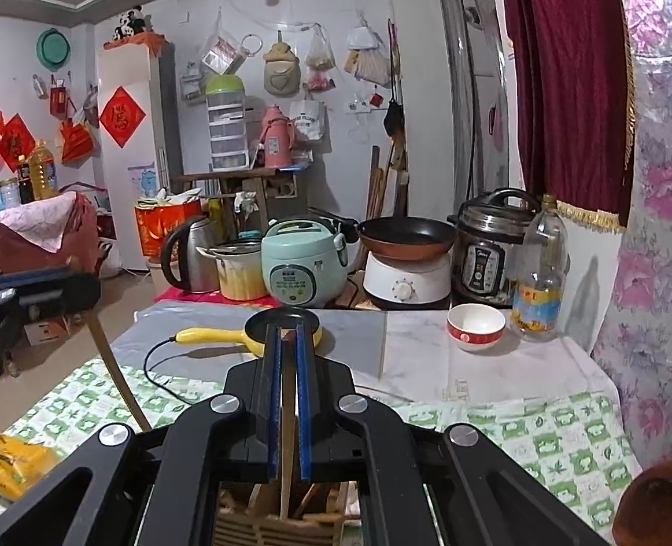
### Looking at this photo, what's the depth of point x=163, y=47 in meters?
2.0

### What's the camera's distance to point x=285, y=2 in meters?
1.9

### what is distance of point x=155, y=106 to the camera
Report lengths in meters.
2.0

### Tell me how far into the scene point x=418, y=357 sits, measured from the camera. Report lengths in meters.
0.6

